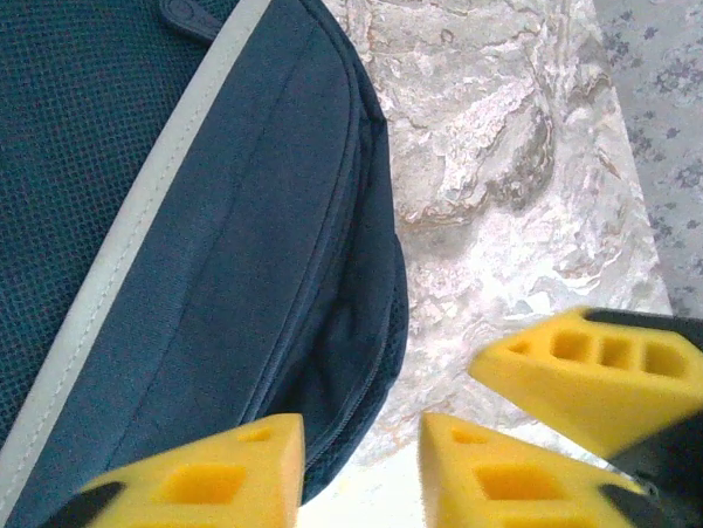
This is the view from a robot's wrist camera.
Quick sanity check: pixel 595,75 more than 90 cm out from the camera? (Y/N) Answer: N.
